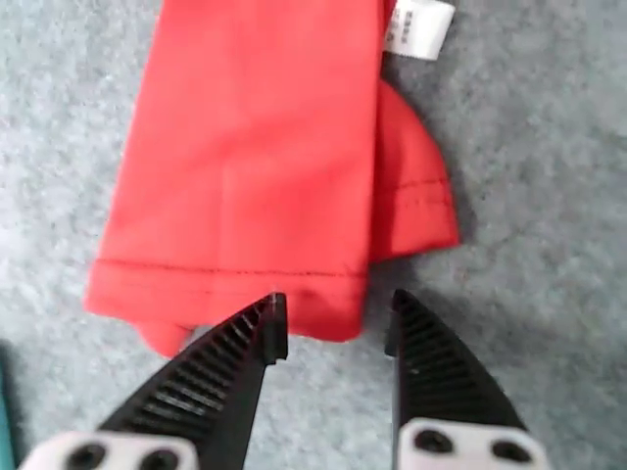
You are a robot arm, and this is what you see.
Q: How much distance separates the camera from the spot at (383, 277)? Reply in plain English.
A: 5.1 inches or so.
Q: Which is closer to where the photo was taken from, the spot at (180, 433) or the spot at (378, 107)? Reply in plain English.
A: The spot at (180, 433) is closer.
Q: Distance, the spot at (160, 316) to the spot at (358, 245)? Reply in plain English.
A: The distance is about 2.9 inches.
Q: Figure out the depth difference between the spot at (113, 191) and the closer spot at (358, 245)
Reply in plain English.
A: I'd say 1.8 inches.
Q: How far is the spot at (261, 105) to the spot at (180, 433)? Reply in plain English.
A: Estimated: 3.8 inches.
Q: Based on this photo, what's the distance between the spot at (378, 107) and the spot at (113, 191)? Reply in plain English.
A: Straight line: 4.2 inches.
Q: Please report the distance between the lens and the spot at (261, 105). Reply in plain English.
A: The depth is 5.5 inches.
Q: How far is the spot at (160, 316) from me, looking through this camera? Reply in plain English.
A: Approximately 6.0 inches.
